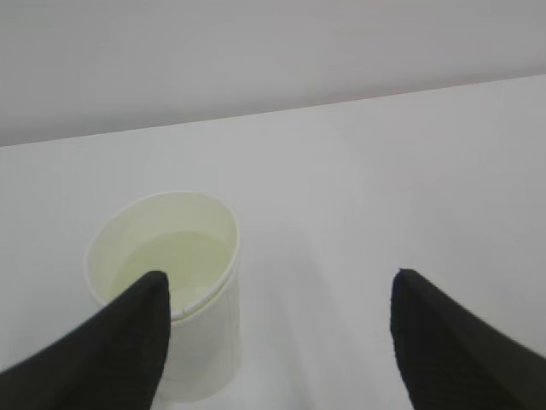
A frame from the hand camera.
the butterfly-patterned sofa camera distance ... No butterfly-patterned sofa in this image.
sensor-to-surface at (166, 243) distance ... 0.219 meters.
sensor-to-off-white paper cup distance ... 0.182 meters.
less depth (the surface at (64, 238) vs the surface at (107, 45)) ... The surface at (64, 238).
